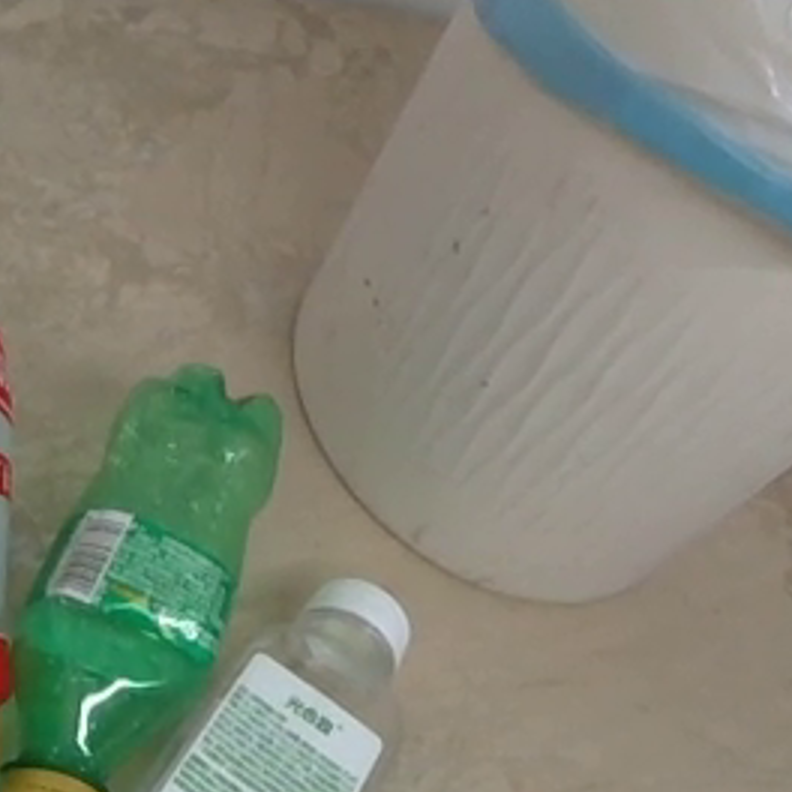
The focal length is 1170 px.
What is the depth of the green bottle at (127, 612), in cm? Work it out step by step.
Physical size ~ 6.0 cm
Edge pixels: (44, 571), (215, 656)
Size in the image = sqrt((215 - 44)**2 + (656 - 571)**2) = 191 px
Depth = focal length * physical size / size in the image = 1170 * 6.0 / 191 = 36.8 cm
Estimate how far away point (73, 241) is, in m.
0.519
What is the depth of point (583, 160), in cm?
38.0
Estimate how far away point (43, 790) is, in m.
0.328
